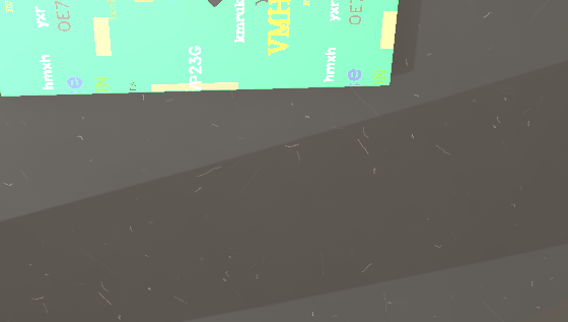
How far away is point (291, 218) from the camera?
18.86 inches

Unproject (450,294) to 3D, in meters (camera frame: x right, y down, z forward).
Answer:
(0.111, 0.089, 0.523)

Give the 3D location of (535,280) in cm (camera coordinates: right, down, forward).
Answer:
(16.7, 8.0, 52.6)

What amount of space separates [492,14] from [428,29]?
3.5cm

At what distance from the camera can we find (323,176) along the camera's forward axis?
46.7cm

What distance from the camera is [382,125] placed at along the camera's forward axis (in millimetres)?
456

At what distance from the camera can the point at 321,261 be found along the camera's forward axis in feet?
1.631

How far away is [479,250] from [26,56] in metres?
0.303

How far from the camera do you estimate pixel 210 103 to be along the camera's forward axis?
436mm

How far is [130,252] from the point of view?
47.6 centimetres

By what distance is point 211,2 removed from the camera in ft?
1.256

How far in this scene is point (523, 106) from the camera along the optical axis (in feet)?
1.516

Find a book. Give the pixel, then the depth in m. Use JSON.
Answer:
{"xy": [170, 24], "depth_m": 0.400}
